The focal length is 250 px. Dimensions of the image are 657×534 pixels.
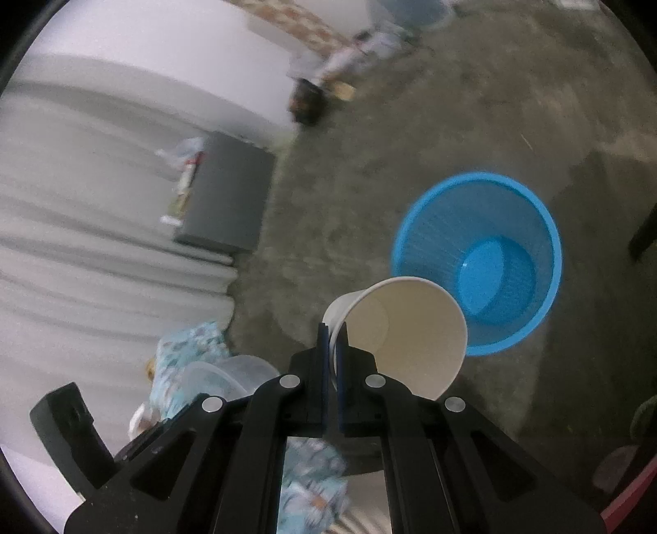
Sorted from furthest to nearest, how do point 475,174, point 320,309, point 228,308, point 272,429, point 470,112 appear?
point 228,308 > point 320,309 > point 470,112 > point 475,174 > point 272,429

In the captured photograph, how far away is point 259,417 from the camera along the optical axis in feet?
0.202

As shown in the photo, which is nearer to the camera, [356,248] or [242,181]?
[356,248]

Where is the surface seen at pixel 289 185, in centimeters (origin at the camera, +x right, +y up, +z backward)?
(-21.3, 40.8, -112.7)

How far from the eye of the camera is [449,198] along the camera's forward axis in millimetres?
374

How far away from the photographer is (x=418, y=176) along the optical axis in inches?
25.57

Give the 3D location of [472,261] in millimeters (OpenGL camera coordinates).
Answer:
(276, 23, -460)

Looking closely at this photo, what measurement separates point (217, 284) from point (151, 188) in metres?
0.691

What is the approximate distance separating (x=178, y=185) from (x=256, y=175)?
0.426 metres

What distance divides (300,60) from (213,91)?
19.24 inches

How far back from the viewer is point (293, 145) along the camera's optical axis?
3.879 feet

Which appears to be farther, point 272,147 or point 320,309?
point 272,147

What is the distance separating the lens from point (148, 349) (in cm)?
103.7

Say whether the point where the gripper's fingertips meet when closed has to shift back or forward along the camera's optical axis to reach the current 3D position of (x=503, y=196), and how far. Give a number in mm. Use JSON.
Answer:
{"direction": "forward", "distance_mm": 191}

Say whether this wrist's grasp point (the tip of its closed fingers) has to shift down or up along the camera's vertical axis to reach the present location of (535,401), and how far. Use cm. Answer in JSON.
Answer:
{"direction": "down", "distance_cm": 22.4}

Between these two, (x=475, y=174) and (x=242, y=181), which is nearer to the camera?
(x=475, y=174)

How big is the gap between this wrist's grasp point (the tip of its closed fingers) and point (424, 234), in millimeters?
331

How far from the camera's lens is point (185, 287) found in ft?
3.895

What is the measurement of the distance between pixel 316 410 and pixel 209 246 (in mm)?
1318

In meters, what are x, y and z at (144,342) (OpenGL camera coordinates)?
(-0.998, -0.362, -1.025)

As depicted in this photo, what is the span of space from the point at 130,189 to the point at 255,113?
0.793 meters

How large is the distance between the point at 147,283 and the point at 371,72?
1444 mm

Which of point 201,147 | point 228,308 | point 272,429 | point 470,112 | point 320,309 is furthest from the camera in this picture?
point 228,308

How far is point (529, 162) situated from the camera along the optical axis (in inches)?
16.69

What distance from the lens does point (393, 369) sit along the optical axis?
0.159m

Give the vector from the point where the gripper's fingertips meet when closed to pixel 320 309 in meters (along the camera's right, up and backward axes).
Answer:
(-0.048, -0.083, -0.709)

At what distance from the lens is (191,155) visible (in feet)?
3.494
